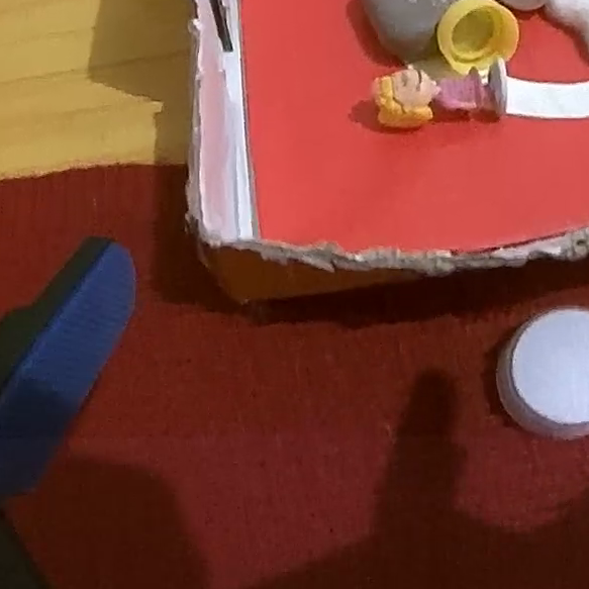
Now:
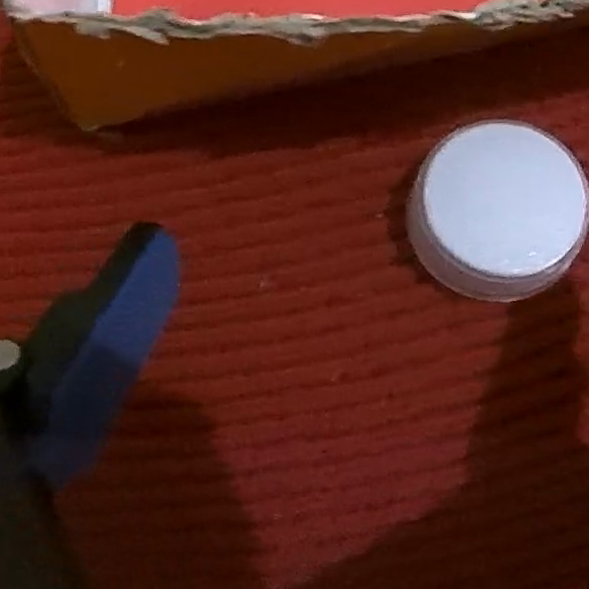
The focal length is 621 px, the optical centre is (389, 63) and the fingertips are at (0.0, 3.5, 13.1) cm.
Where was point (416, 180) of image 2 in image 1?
[505, 352]
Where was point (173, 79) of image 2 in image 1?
[325, 282]
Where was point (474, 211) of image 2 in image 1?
[548, 378]
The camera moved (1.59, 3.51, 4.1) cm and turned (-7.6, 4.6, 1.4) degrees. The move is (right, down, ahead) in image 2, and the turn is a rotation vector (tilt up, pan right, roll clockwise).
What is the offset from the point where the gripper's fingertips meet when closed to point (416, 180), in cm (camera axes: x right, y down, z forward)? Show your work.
Match in image 1: (505, 352)
Lens distortion: too large to triangulate
Depth by eye ~ 13.5 cm
Right of the camera = (x - centre x) * depth / focal length = (416 - 389) * 13.5 / 621 = 0.6 cm
Down from the camera = (y - centre y) * depth / focal length = (180 - 63) * 13.5 / 621 = 2.5 cm
From the fingertips = (right, down, depth) - fingertips = (0.6, 2.5, 13.5) - (0.0, 3.5, 13.1) = (0.6, -1.0, 0.4) cm
Between the fingers? maybe
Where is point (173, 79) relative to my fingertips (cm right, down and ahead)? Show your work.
Match in image 1: (325, 282)
Lens distortion: too large to triangulate
Depth by eye ~ 12.3 cm
Right of the camera ~ -4.5 cm
Down from the camera ~ 0.3 cm
From the fingertips = (right, down, depth) - fingertips = (-4.5, 0.3, 12.3) - (0.0, 3.5, 13.1) = (-4.5, -3.2, -0.8) cm
Between the fingers? no
